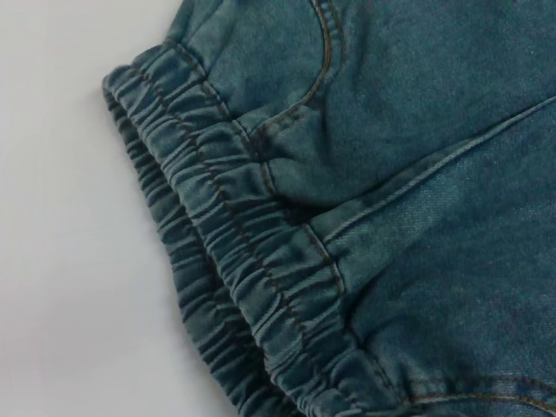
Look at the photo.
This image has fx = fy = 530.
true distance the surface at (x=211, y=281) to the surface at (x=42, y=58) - 6.0in
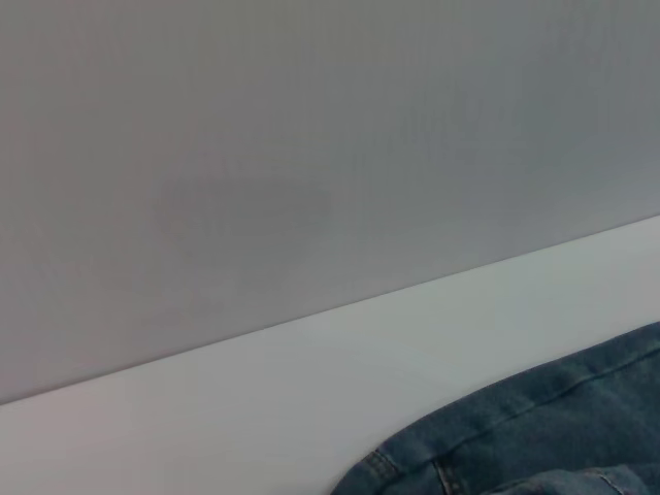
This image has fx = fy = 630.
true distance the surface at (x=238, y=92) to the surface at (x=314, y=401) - 7.7in
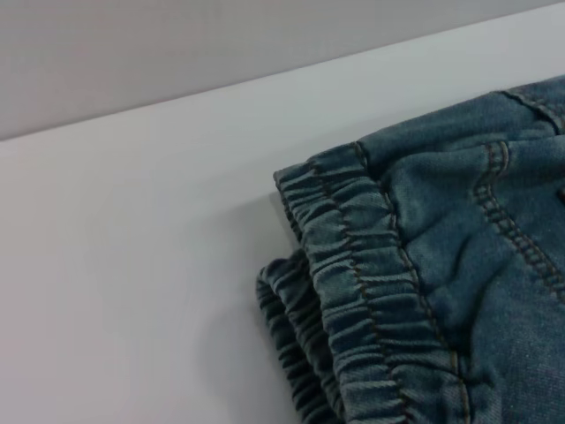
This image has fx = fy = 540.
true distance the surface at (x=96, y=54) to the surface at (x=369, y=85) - 6.2in
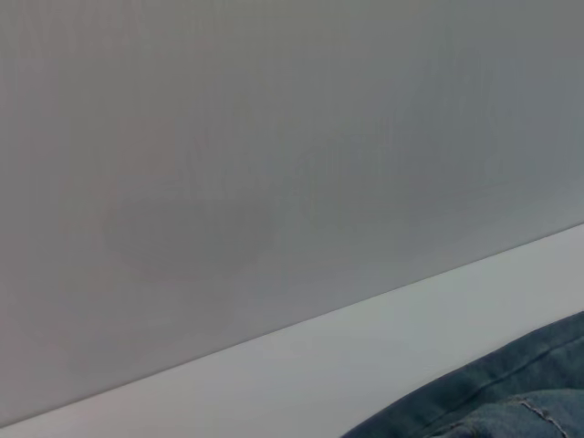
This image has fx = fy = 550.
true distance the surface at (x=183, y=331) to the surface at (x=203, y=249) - 2.9in
